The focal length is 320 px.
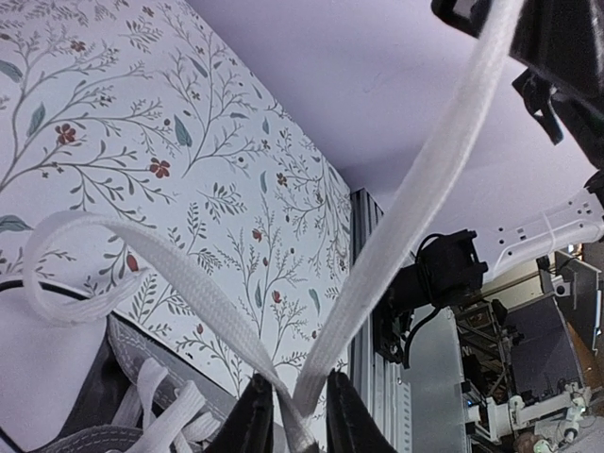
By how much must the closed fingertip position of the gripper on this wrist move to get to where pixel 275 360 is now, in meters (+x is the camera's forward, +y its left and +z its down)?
(0.141, 0.019, 0.056)

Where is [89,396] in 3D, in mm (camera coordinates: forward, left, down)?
(87, 76, 63)

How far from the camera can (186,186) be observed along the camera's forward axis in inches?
9.32

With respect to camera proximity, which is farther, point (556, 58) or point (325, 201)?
point (325, 201)

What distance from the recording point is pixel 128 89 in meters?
0.220

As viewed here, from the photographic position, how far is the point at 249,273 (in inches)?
10.06

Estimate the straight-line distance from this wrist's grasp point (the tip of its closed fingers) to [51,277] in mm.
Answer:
133

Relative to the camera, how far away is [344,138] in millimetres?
520

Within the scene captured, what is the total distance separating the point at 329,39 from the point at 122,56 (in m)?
0.296

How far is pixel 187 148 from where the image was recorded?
9.94 inches

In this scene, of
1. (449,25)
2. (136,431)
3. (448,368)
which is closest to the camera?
(136,431)

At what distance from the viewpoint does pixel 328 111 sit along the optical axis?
1.605 feet

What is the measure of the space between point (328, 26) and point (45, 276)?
0.443m

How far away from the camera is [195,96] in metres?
0.289

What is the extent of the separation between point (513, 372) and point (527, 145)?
10.655 feet

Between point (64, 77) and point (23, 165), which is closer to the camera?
point (23, 165)

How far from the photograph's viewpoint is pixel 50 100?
157 mm

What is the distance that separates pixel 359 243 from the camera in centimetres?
47.2

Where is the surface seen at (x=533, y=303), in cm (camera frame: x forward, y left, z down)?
(280.4, -256.4, 89.0)

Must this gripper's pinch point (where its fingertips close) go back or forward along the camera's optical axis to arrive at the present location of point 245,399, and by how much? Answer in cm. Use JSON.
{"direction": "back", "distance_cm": 1.9}

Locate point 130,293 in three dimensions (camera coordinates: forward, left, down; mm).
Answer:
(163, 96, 40)

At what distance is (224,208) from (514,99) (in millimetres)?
487

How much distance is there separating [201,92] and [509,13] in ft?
0.972

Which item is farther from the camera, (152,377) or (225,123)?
(225,123)

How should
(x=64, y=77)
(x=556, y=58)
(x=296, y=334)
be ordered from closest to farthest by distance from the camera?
(x=556, y=58) < (x=64, y=77) < (x=296, y=334)

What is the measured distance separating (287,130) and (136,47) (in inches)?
9.12

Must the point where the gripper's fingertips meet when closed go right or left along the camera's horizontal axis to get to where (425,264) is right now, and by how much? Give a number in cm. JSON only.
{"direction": "right", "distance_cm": 16.6}
